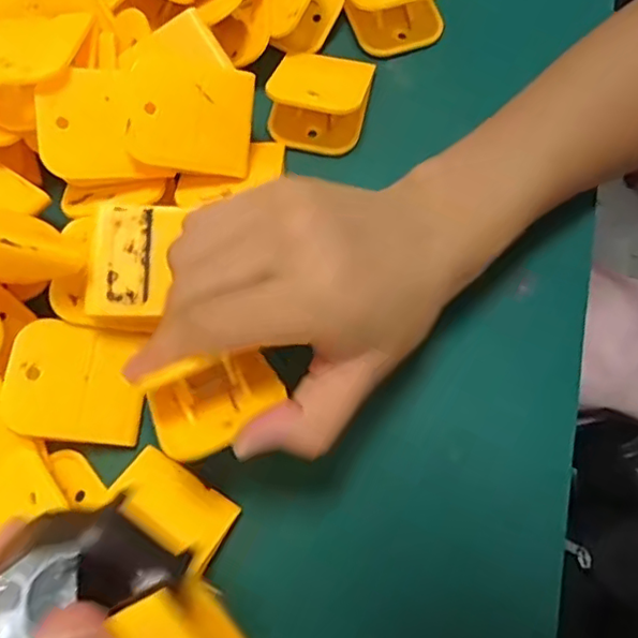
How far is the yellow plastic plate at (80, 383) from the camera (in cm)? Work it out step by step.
Endpoints: (0, 397), (144, 397)
True span: about 6.0 cm
Apparent span = 144 - 0 = 144 px
Focal length: about 630 px
Depth = focal length * true span / apparent span = 630 * 6.0 / 144 = 26.2 cm
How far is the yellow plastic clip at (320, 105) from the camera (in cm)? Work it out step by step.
Endpoints: (265, 92), (371, 92)
True span: about 5.2 cm
Apparent span = 371 - 265 = 106 px
Depth = focal length * true span / apparent span = 630 * 5.2 / 106 = 30.9 cm
